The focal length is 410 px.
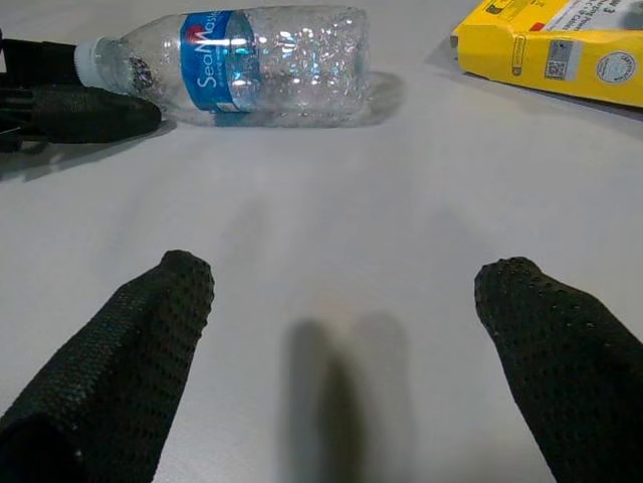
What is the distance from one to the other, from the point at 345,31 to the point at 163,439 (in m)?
0.182

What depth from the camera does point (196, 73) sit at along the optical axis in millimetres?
194

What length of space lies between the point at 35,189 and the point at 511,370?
0.757 feet

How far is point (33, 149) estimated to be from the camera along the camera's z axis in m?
0.228

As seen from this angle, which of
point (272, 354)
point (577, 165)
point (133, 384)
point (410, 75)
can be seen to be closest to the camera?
point (133, 384)

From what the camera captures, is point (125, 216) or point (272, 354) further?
point (125, 216)

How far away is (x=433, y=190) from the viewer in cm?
17.6

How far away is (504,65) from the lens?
0.206 m

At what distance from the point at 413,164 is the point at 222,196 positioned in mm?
90

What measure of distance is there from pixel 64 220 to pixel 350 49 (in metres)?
0.159

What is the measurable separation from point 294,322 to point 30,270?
123 mm

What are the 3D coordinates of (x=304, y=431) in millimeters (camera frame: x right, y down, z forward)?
(-5, 60, 125)

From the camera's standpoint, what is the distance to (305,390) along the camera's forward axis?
0.132m

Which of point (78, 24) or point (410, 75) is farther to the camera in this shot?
point (78, 24)

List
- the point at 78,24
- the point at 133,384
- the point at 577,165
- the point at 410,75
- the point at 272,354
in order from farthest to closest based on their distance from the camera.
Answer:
the point at 78,24 → the point at 410,75 → the point at 577,165 → the point at 272,354 → the point at 133,384

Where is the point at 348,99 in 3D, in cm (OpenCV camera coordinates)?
(1.4, -7.0, 20.2)

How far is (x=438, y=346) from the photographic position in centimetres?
13.5

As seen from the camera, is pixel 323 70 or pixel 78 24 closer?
pixel 323 70

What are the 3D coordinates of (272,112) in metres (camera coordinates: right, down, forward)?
(-0.026, -0.066, 0.213)

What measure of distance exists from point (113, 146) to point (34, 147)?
0.049 metres

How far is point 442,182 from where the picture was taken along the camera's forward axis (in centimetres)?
17.8

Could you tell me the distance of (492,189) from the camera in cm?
17.2

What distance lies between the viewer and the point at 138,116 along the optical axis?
0.211 m
